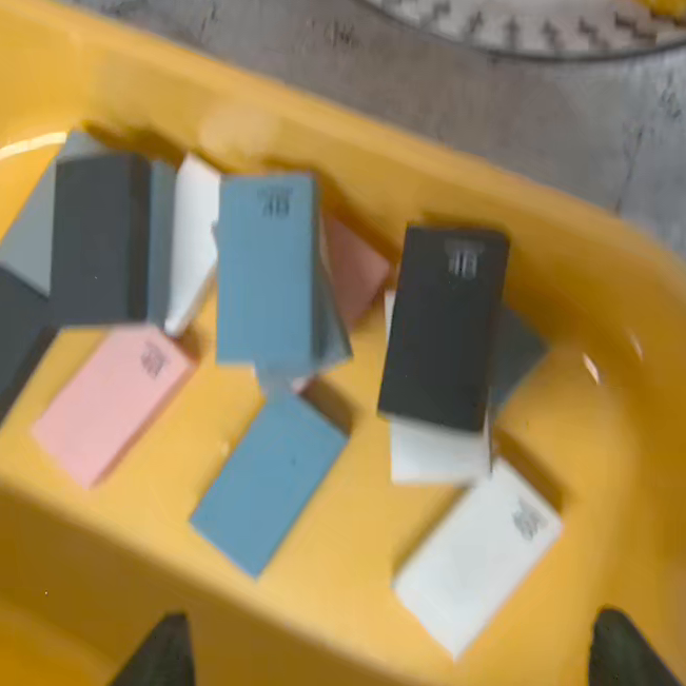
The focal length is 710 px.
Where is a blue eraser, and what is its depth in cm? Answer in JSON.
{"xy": [289, 449], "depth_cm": 19.8}
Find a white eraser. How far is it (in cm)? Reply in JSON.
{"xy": [493, 536], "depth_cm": 19.0}
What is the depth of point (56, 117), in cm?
22.6
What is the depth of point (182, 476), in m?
0.21
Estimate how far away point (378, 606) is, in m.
0.20
